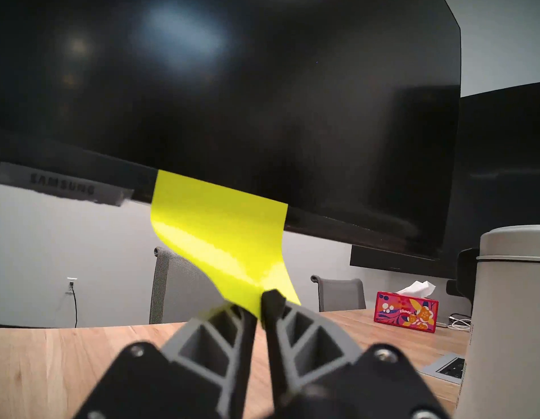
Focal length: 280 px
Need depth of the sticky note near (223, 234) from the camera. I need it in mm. 129 mm
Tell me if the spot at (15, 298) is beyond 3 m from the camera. No
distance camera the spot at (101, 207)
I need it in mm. 2136 mm
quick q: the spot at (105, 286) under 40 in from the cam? No
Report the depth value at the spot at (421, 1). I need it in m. 0.269 m
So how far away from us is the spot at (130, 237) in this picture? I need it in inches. 89.5 in
